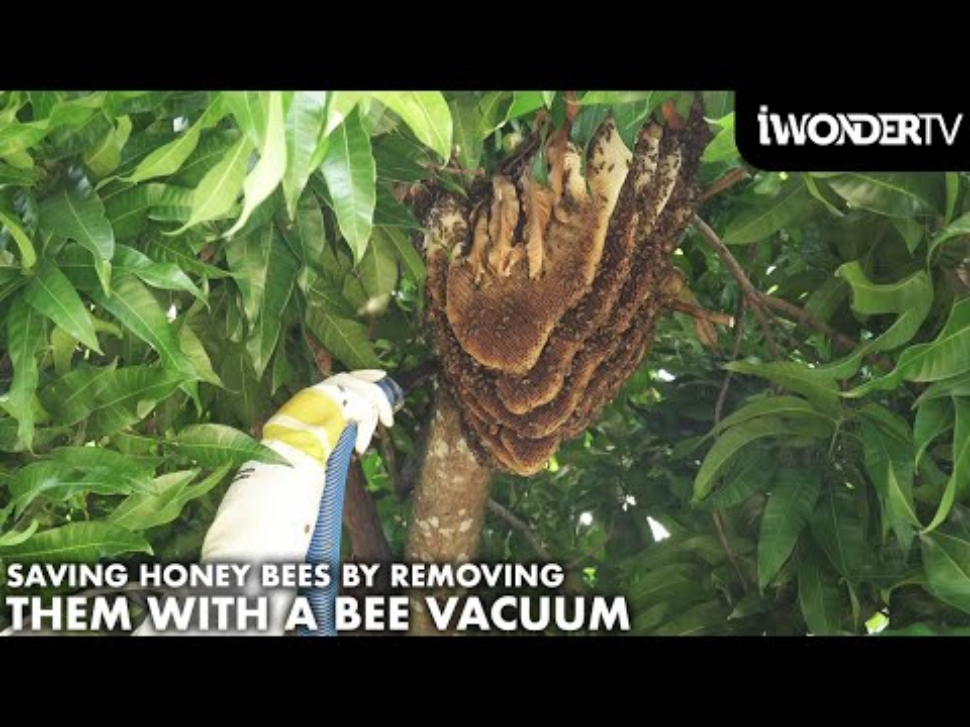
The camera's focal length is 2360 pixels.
Q1. Determine whether the tree trunk located at (445, 503) is narrower than 0.088 metres. Return a boolean.
A1. false

Q2. wondering how long the mango leaf located at (352, 182) is
No need to be exact.
A2. 0.2 metres

Q3. Could you estimate how far the tree branch located at (740, 281) is from the camera? No need to be exact.
A3. 4.0 metres

Q4. I'm wondering whether the blue hose is less wide than 0.018 metres. Return a boolean.
A4. false

Q5. The tree trunk located at (445, 503) and the mango leaf located at (352, 182): which of them is farther from the lens?
A5. the tree trunk

